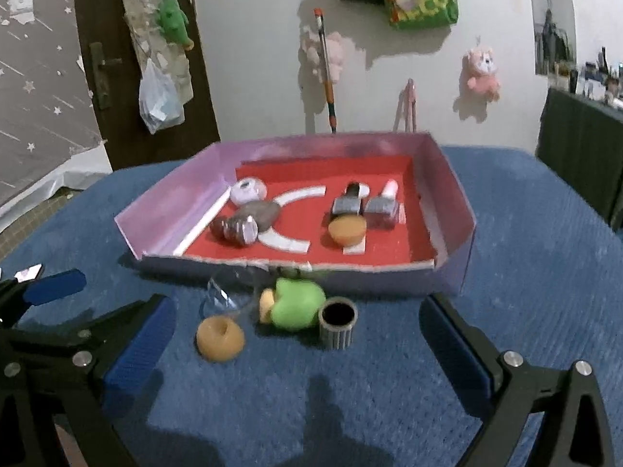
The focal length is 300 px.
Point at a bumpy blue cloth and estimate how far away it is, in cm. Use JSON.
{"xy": [294, 421], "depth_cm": 14.5}
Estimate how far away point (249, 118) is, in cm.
157.0
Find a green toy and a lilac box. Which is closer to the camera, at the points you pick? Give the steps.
Green toy: pixel (299, 298), depth ≈ 19.5 cm
Lilac box: pixel (165, 219), depth ≈ 33.4 cm
Depths: 19.5 < 33.4
Closer: green toy
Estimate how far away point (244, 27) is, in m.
1.288
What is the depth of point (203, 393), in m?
0.167
